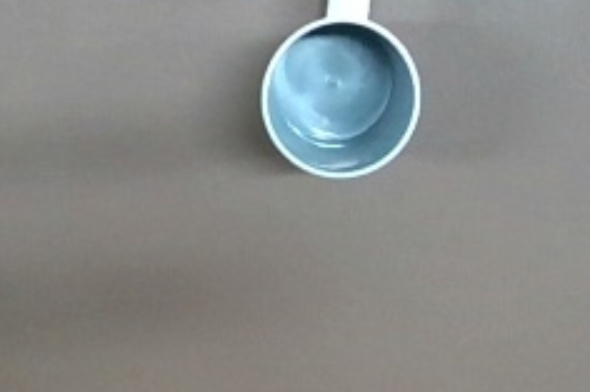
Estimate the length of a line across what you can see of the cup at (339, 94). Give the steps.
True span ≈ 9.6 cm
Edges: (307, 26), (374, 168)
Span in pixels = sqrt((374 - 307)^2 + (168 - 26)^2) = 157 px
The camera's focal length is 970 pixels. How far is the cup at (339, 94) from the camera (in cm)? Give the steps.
Distance = focal length * true span / span in pixels = 970 * 9.6 / 157 = 59.3 cm
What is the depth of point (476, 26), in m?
0.59
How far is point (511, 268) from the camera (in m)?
0.61
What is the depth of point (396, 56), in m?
0.56
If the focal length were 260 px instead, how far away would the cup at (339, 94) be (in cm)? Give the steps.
Distance = focal length * true span / span in pixels = 260 * 9.6 / 157 = 15.9 cm
